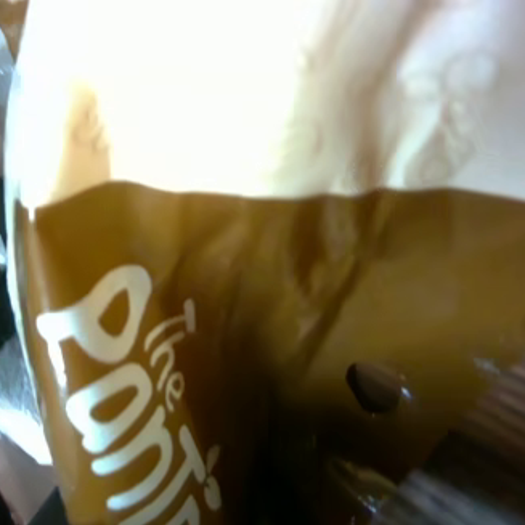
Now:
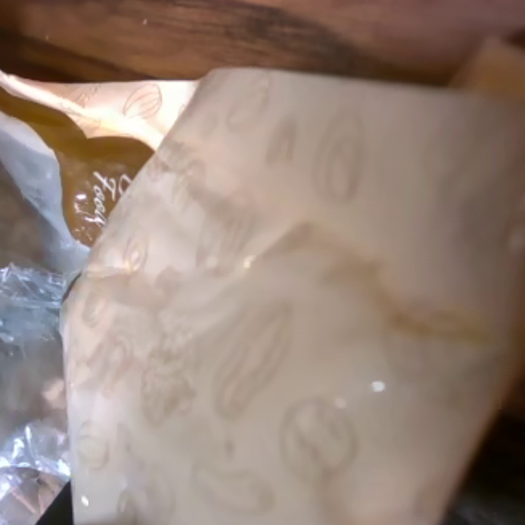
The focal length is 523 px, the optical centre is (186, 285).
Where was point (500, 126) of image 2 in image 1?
out of view
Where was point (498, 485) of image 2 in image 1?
on the gripper
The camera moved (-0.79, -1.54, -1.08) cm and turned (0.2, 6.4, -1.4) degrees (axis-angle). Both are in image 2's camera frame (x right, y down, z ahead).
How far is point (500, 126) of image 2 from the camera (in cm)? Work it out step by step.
Match in image 1: out of view, so can't triangulate
Depth by eye ≈ 5.4 cm
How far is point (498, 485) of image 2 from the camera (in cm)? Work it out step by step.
Match in image 1: it moves with the camera, so can't triangulate
Depth by eye ≈ 6.8 cm
